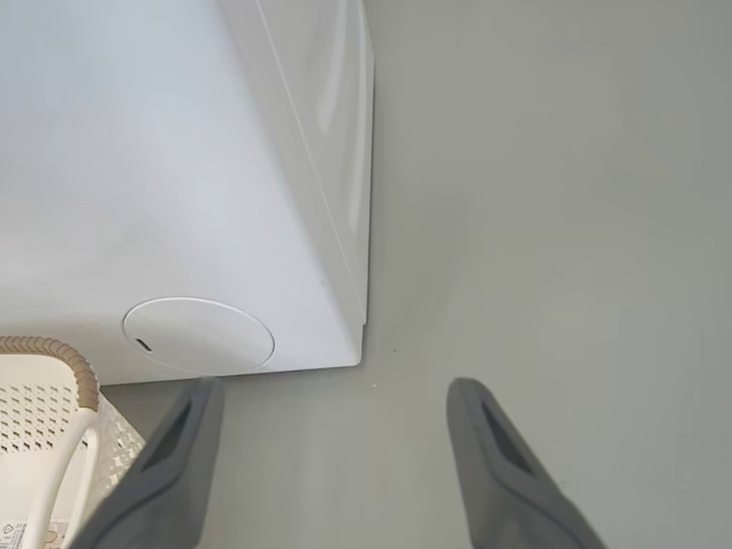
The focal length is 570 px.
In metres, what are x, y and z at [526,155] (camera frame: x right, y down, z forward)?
(0.148, -0.109, 0.541)

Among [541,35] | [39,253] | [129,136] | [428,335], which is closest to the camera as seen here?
[129,136]

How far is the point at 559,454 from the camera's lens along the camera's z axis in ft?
1.18

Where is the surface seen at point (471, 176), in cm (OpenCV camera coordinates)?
(9.7, -9.0, 53.9)

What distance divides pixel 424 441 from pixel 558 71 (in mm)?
427

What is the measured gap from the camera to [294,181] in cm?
27.9

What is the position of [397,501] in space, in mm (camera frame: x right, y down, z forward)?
(21, 148, 362)

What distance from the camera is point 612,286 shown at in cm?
43.2

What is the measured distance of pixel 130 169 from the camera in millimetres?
262

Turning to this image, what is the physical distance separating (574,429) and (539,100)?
0.35 meters

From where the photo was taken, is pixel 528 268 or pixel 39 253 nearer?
pixel 39 253

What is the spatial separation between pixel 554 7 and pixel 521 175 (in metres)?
0.29

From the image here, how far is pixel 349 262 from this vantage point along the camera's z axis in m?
0.39

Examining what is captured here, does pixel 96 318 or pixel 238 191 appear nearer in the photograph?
pixel 238 191

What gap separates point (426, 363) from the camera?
42.2 centimetres

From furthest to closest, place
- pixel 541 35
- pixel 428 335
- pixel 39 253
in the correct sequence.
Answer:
pixel 541 35 > pixel 428 335 > pixel 39 253

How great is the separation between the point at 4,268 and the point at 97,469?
13.6cm

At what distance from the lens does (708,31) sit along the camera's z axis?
602 millimetres

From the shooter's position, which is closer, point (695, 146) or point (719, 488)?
point (719, 488)

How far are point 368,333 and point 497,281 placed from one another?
110 mm

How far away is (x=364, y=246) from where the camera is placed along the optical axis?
450 millimetres

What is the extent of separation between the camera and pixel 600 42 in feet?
2.07

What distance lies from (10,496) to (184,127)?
381mm
